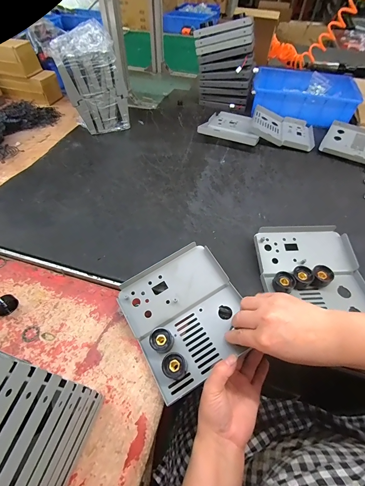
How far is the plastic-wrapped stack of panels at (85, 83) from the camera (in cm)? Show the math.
Edges: (80, 24), (124, 130)
Real span: about 31.0 cm
Span in pixels = sqrt((124 - 80)^2 + (130 - 24)^2) = 115 px
Focal length: about 250 px
Depth = focal length * real span / span in pixels = 250 * 31.0 / 115 = 67.4 cm
